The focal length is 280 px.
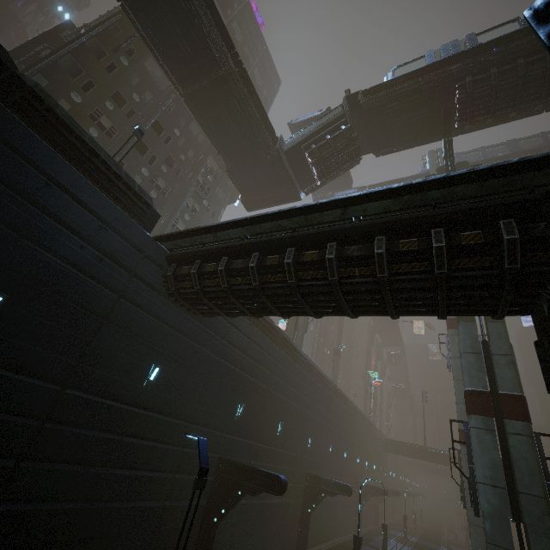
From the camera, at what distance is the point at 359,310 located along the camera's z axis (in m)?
9.12

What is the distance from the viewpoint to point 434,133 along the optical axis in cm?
2172

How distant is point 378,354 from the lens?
253 ft

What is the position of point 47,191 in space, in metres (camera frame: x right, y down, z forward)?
(-6.83, -2.52, 8.26)

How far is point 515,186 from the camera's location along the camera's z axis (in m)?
6.39

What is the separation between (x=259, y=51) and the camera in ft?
146

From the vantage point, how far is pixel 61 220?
28.0 feet

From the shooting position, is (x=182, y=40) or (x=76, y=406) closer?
(x=76, y=406)

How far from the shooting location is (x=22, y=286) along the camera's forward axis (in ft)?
25.5

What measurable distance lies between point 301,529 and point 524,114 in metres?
34.0

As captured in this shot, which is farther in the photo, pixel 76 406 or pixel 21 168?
pixel 76 406

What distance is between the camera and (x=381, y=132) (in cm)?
2256

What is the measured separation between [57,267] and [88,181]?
3111mm

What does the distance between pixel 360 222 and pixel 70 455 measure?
11.1m

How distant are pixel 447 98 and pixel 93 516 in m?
29.2

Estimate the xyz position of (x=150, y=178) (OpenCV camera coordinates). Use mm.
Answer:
(-10386, -8086, 23000)

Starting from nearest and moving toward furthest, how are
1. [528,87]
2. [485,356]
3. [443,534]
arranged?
[485,356]
[528,87]
[443,534]

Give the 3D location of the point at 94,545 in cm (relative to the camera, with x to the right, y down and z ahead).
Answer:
(-580, 871, 886)

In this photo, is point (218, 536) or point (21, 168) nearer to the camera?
point (21, 168)

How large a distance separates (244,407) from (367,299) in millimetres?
11196

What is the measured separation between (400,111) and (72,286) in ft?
78.3

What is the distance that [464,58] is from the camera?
718 inches

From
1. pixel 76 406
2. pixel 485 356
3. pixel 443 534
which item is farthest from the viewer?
pixel 443 534
